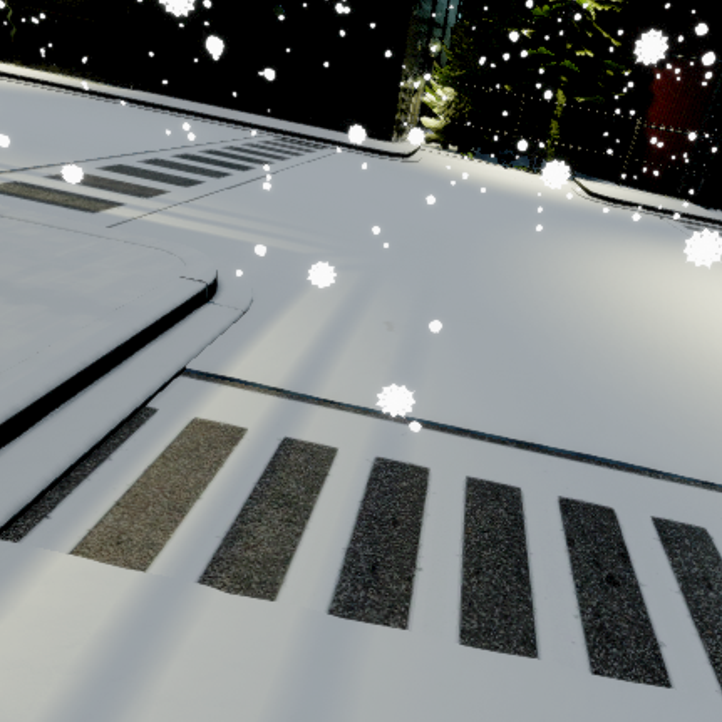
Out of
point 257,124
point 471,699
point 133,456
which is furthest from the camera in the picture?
point 257,124

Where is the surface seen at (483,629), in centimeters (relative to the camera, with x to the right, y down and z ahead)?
(67, 144, 286)

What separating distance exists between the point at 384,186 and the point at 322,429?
38.5 feet

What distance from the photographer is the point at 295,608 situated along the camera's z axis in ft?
9.27

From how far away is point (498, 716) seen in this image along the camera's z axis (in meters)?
2.43

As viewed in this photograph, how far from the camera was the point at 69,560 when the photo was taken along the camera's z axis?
297 cm

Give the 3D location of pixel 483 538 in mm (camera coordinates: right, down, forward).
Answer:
(810, 1153, 3449)

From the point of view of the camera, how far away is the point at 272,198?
442 inches

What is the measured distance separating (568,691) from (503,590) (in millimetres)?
628

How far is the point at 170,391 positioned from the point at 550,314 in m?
5.21

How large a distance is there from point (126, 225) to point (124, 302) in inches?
138

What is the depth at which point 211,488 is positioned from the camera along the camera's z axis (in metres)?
3.60

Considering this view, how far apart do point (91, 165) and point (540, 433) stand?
10758mm

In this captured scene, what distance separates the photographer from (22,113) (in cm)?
1575

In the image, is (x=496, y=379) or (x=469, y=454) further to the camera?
(x=496, y=379)

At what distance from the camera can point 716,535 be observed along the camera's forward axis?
371cm

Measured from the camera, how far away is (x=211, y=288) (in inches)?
237

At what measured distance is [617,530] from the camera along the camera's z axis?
365 centimetres

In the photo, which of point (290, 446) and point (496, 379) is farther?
point (496, 379)

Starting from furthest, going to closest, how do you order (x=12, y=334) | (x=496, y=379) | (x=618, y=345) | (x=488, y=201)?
1. (x=488, y=201)
2. (x=618, y=345)
3. (x=496, y=379)
4. (x=12, y=334)

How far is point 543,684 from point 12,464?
10.5 feet

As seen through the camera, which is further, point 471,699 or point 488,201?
point 488,201

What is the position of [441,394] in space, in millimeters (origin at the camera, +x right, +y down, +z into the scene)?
(773, 310, 4973)
